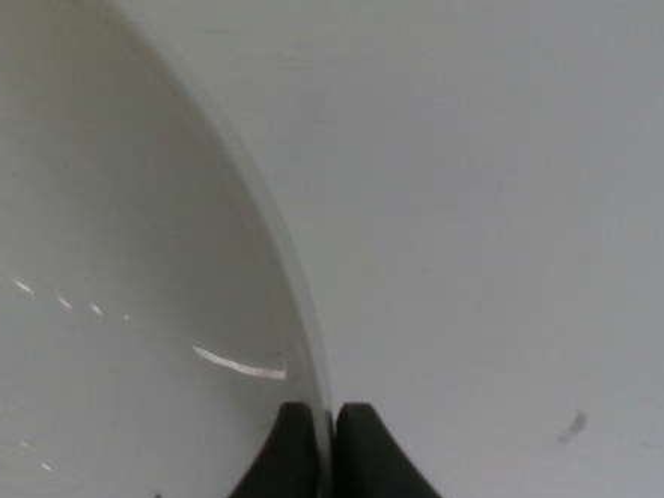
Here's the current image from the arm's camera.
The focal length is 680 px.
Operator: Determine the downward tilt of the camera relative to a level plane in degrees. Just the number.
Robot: 83
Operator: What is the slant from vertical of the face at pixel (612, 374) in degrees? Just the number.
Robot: 90
